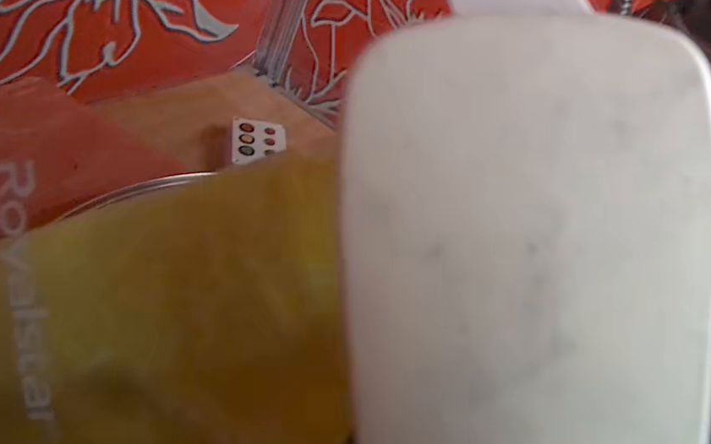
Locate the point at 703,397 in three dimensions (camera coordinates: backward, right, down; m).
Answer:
(-0.066, 0.043, 0.021)

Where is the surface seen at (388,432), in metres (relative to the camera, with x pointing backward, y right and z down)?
(-0.071, 0.005, 0.022)

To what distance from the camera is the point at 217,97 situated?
81.5 centimetres

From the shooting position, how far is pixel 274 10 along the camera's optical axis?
2.933ft

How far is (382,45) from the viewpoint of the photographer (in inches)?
2.41

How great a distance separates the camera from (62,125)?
1.934ft

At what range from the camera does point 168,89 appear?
0.795m

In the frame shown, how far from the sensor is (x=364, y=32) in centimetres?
85.7

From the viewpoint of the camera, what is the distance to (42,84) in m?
0.624

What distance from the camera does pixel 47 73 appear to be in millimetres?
684

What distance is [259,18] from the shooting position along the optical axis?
2.897 feet
